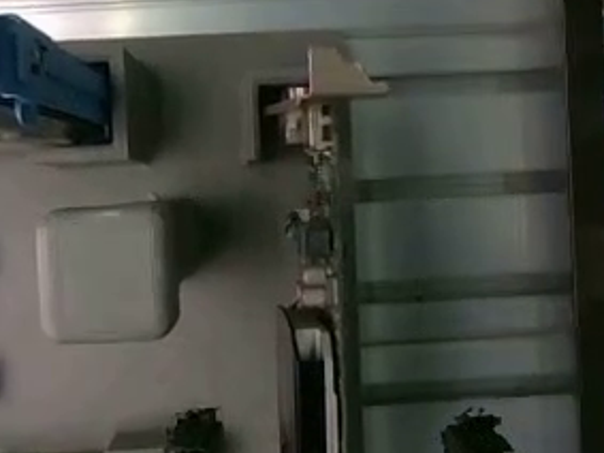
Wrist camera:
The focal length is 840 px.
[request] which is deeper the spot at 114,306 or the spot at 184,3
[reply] the spot at 184,3
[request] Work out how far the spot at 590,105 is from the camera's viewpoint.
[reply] 12.1 inches
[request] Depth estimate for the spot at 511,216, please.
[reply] 12.8 inches
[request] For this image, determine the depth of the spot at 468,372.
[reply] 12.9 inches
